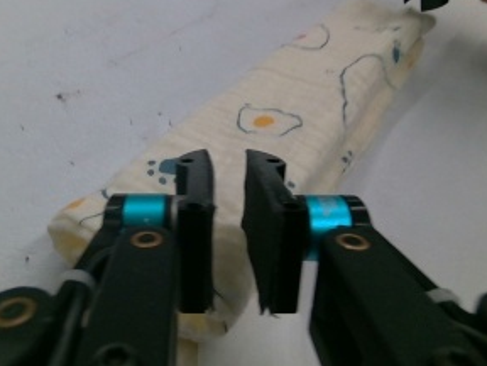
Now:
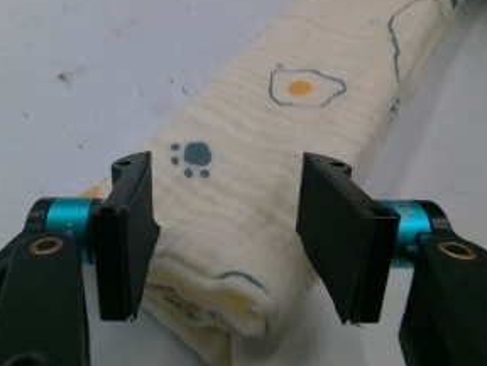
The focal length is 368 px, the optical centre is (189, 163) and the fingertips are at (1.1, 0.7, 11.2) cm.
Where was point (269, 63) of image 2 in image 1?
[238, 103]
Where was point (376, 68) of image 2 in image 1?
[328, 112]
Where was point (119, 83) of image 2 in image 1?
[112, 110]
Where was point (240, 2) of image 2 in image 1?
[227, 51]
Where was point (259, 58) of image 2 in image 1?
[229, 99]
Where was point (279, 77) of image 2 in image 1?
[247, 113]
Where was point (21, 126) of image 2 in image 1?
[16, 137]
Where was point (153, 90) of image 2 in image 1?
[142, 120]
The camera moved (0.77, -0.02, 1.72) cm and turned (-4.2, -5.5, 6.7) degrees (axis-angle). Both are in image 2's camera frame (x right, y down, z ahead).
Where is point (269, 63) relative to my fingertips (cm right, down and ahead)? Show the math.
Same point in image 1: (238, 103)
Lens distortion: small
Without the rotation = (238, 103) rotated by (4.2, 5.5, -6.7) degrees = (266, 66)
Disparity in x = 266 - 269 = -3 px, too small to triangulate
Depth ≈ 16.2 cm
Right of the camera = (x - centre x) * depth / focal length = (269 - 189) * 16.2 / 368 = 3.5 cm
Down from the camera = (y - centre y) * depth / focal length = (63 - 163) * 16.2 / 368 = -4.4 cm
Offset = (right, down, depth) - fingertips = (3.5, -4.4, 16.2) - (1.1, 0.7, 11.2) = (2.4, -5.1, 5.0) cm
If I closed now, would that point be between the fingertips? no
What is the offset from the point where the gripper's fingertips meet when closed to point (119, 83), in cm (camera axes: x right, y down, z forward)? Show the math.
Same point in image 1: (112, 110)
Lens distortion: small
Without the rotation = (112, 110) rotated by (4.2, 5.5, -6.7) degrees = (140, 91)
Disparity in x = 140 - 119 = 21 px
Pixels from centre = 140 - 189 = -49 px
Depth = (focal length * move right - pixels from centre * move ahead) / disparity = (368 * 0.77 - (-49) * 1.72) / 21 = (283.36 - (-84.28)) / 21 = 367.64 / 21 = 17.5 cm
Right of the camera = (x - centre x) * depth / focal length = (119 - 189) * 17.5 / 368 = -3.3 cm
Down from the camera = (y - centre y) * depth / focal length = (83 - 163) * 17.5 / 368 = -3.8 cm
Offset = (right, down, depth) - fingertips = (-3.3, -3.8, 17.5) - (1.1, 0.7, 11.2) = (-4.4, -4.5, 6.3) cm
If I closed now, would that point be between the fingertips? no
